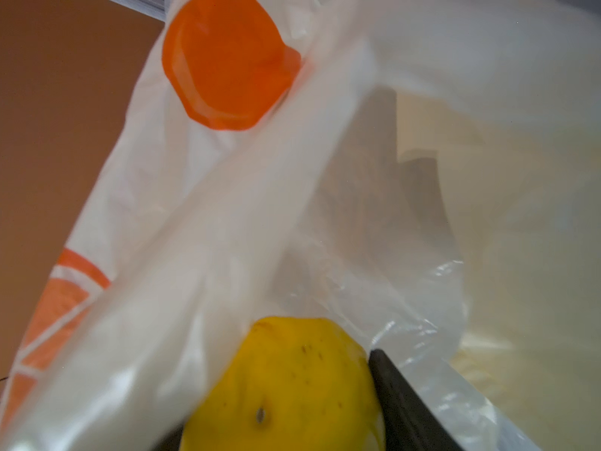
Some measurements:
est. distance the spot at (263,398) to the spot at (77,181) (cm): 54.9
the yellow fruit at (284,382) depth from viewpoint (cm): 6.8
the spot at (5,43) vs the spot at (552,356) farther: spot at (5,43)
distance from camera to the spot at (263,398) (cm): 6.7
the spot at (197,413) distance to camera (cm): 7.1
